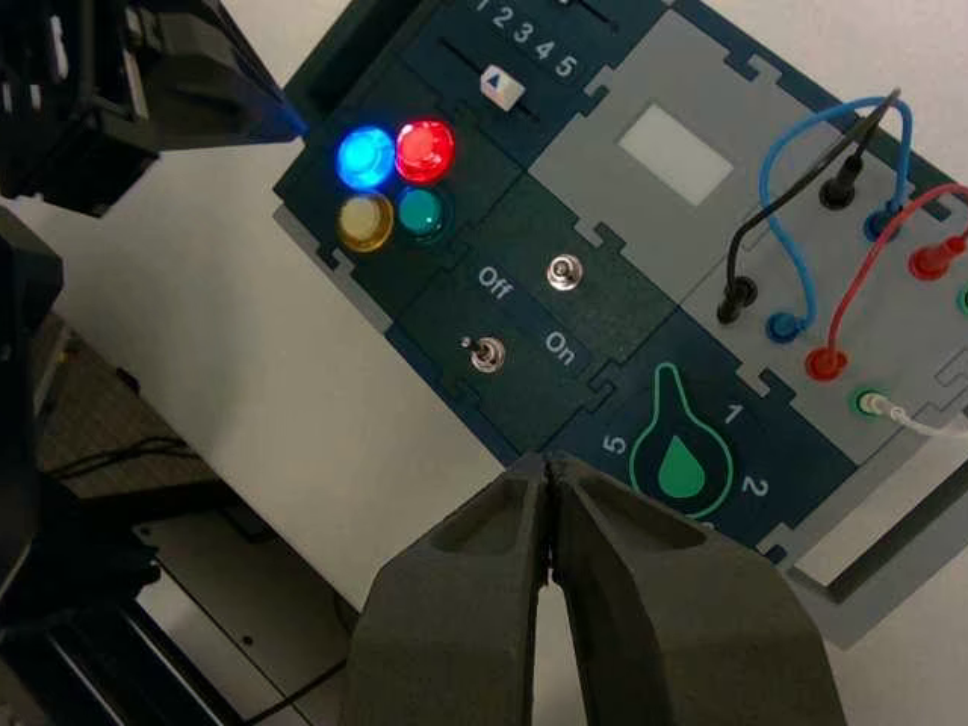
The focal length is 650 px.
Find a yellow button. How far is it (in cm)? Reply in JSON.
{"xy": [366, 215], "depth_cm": 32.7}
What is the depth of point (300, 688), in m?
0.509
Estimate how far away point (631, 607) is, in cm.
7.8
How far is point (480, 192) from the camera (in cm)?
31.8
